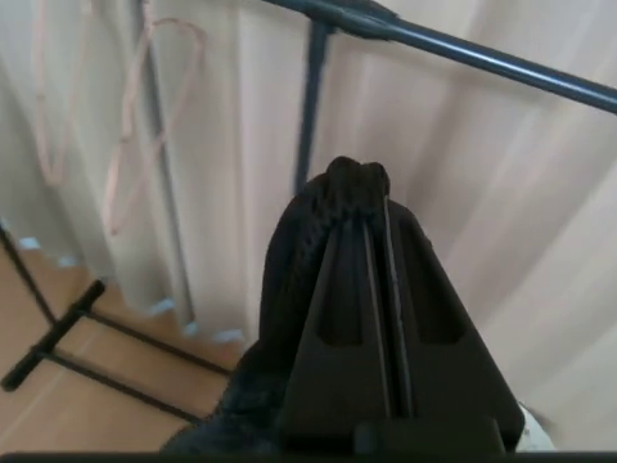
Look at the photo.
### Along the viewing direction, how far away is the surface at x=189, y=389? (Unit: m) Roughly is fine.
approx. 1.34 metres

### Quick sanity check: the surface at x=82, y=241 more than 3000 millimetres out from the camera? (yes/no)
no

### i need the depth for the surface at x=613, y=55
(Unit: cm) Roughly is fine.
approx. 49 centimetres

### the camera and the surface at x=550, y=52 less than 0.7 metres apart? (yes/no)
yes

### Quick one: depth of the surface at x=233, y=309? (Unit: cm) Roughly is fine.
approx. 135 centimetres

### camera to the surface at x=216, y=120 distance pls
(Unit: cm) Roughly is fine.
approx. 84 centimetres

